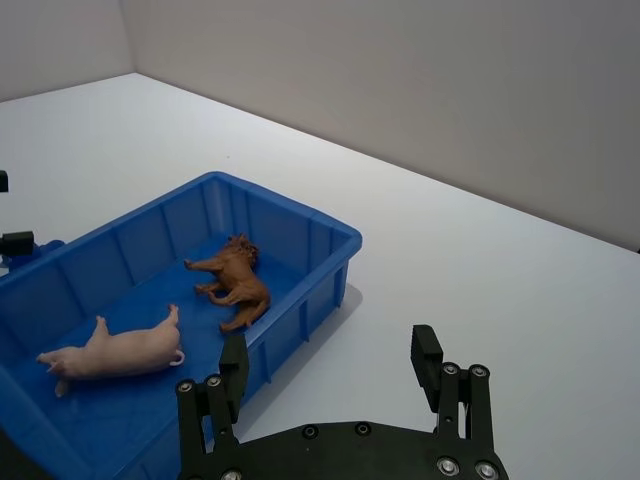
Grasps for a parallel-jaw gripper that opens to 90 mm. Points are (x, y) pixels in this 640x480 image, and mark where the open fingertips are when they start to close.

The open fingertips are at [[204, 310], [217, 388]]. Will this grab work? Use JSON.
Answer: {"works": false, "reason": "misses"}

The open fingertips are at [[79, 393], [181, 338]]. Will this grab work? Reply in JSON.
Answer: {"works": false, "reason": "finger_hits_object"}

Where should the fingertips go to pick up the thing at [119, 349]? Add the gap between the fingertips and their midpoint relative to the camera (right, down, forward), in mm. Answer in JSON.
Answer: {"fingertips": [[111, 408], [130, 317]], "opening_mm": 80, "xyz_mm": [-148, 89, 295]}

